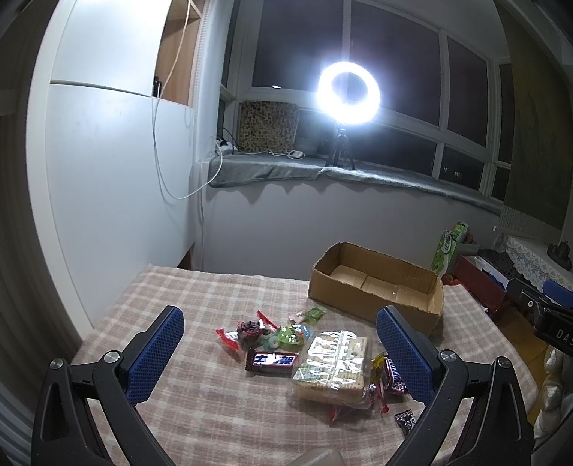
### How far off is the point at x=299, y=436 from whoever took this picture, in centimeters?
Looks like 18.3 cm.

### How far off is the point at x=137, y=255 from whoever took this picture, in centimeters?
Looks like 44.7 cm.

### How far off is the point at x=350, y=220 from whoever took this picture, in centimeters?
Looks like 87.5 cm.

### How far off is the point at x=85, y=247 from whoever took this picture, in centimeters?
Looks like 26.6 cm.

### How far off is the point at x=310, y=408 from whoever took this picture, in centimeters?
Looks like 22.0 cm.

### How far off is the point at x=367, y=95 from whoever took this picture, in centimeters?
Looks like 79.5 cm.

